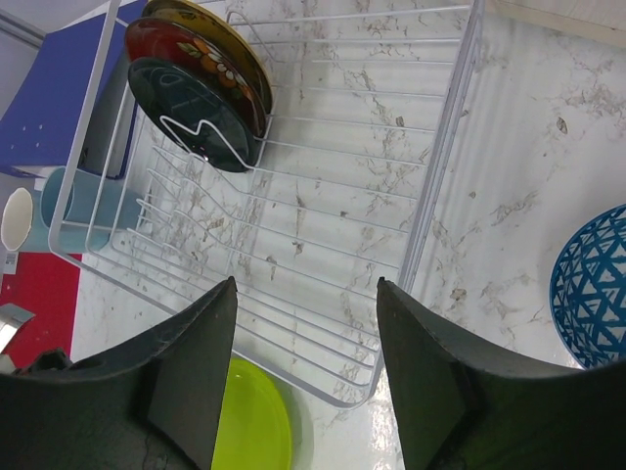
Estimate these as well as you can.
If this picture were projected onto a translucent screen, which side would the yellow-brown patterned plate seen at x=211, y=33 be on for someone watching from behind it: right or left?
A: right
B: left

A

If the camera were level and pointing due south, would the red bowl seen at x=157, y=38 be toward the west or east?
A: east
B: west

A

